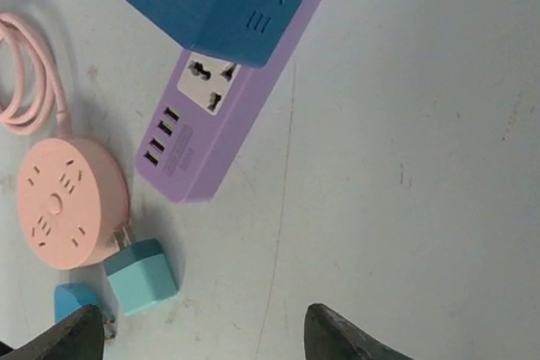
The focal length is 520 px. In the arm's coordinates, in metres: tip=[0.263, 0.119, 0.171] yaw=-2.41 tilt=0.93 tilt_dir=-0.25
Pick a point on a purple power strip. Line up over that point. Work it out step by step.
Purple power strip: pixel (194, 140)
Where the gripper would land: (389, 244)
Gap right in the picture: about -0.107 m
Gap up in the picture: about 0.059 m
Picture right, in the arm's axes = (cos(yaw), sin(yaw)) = (cos(-2.41), sin(-2.41)) = (-0.744, -0.668)
Picture up, in the arm's axes = (-sin(yaw), cos(yaw)) = (0.668, -0.744)
Move = gap right * picture right + gap up * picture up = -0.107 * (-0.744, -0.668) + 0.059 * (0.668, -0.744) = (0.119, 0.028) m
Target = tip + move = (0.263, 0.119) + (0.119, 0.028) = (0.382, 0.147) m
Length of the move = sqrt(0.119^2 + 0.028^2) = 0.122 m
Lined up before moving (within 0.02 m)? 0.122 >= 0.02, so no
